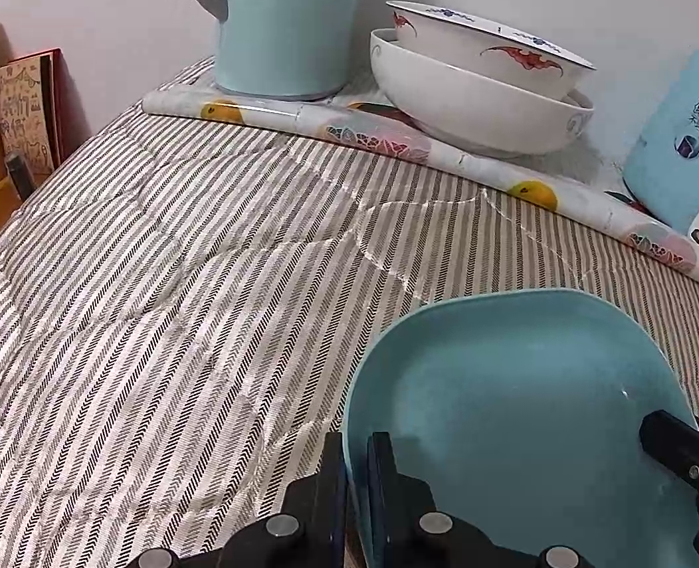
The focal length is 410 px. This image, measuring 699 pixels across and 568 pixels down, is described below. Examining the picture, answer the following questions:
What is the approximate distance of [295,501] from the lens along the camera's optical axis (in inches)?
3.41

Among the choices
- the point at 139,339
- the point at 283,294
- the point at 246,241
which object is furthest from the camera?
the point at 246,241

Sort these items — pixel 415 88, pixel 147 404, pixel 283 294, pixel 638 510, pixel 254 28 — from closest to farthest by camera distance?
pixel 638 510, pixel 147 404, pixel 283 294, pixel 415 88, pixel 254 28

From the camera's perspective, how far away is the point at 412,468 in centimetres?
13.2

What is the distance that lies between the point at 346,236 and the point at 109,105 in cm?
52.7

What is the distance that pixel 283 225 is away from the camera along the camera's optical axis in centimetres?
24.1

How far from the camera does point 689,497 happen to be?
10.7 cm

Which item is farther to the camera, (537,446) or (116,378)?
(116,378)

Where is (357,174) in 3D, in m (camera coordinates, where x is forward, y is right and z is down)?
(0.282, 0.006, -0.078)

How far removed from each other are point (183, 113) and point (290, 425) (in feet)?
0.908

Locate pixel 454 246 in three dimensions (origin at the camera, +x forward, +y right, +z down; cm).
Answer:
(24.7, 6.5, -2.4)

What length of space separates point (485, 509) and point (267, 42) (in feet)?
1.163

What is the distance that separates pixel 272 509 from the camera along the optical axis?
14.0cm

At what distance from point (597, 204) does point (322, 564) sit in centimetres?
30.5

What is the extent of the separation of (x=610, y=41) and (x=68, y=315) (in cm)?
53.4

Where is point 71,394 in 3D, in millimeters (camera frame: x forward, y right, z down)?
(156, -133, 48)

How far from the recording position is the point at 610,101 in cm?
36.8

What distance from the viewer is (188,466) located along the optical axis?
14.6 cm

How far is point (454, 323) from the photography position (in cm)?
15.2

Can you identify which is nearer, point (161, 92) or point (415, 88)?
point (415, 88)

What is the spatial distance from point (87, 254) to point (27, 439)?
11.7 cm

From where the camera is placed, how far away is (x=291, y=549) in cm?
6.9

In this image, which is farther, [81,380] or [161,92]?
[161,92]
